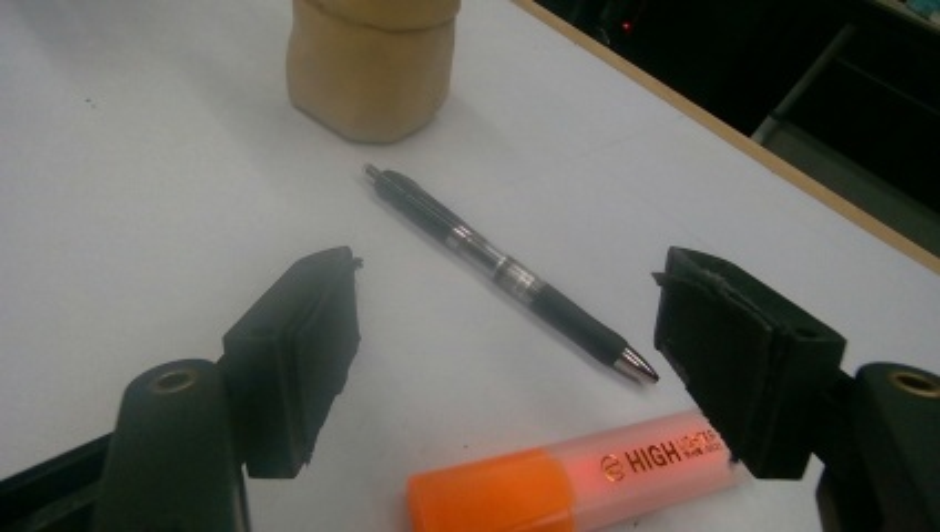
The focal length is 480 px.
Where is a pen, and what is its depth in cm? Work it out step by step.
Location: (400, 191)
Endpoints: (365, 165), (651, 380)
Size in the image = √((651 - 365)² + (380 - 165)²) = 358 px
Actual size ≈ 14.7 cm
Distance from the camera = focal length × actual size / size in the image = 480 × 14.7 / 358 = 19.7 cm
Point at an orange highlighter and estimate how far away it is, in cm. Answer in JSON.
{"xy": [579, 484], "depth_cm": 13.1}
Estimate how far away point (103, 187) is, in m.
0.175
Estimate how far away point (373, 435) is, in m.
0.141
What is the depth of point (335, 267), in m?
0.087
